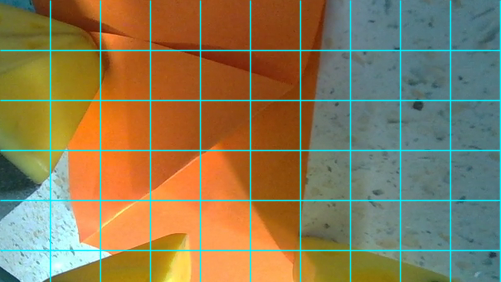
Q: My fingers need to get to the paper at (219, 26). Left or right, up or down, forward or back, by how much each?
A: left 0.6 centimeters / up 6.0 centimeters / forward 1.4 centimeters
